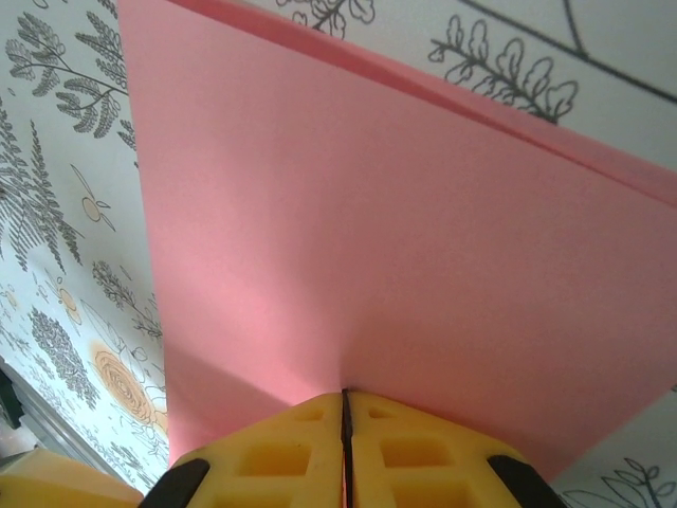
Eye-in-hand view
Operator here: in the gripper camera, should I jog up or down to aim at the pink sheet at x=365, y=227?
Up.
How far is the pink sheet displaced sideways from the gripper fingers?
Best guess: 0.003 metres to the right.
